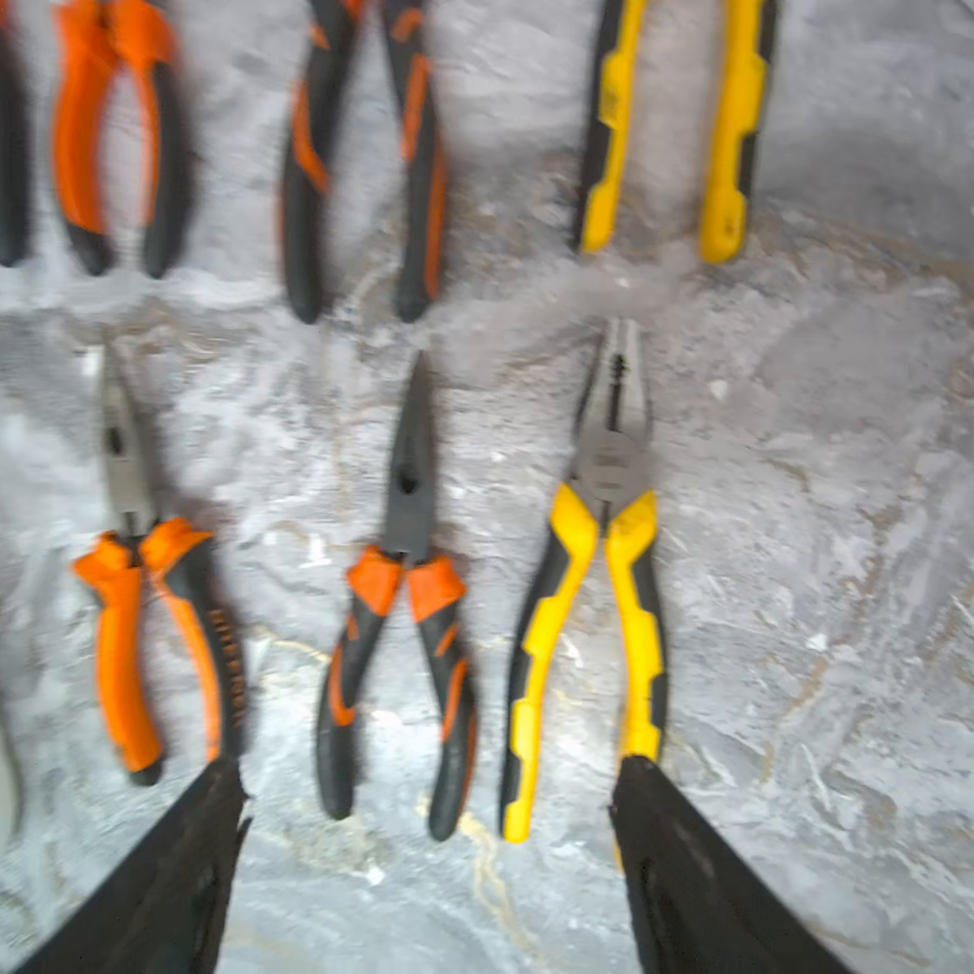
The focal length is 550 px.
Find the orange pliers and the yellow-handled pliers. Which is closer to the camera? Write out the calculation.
Orange pliers: at (148, 545), depth ≈ 20.5 cm
Yellow-handled pliers: at (603, 502), depth ≈ 18.2 cm
Comparison: 18.2 < 20.5
Closer to the camera: yellow-handled pliers
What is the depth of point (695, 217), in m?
0.185
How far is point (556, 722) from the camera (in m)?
0.205
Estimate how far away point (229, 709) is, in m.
0.212
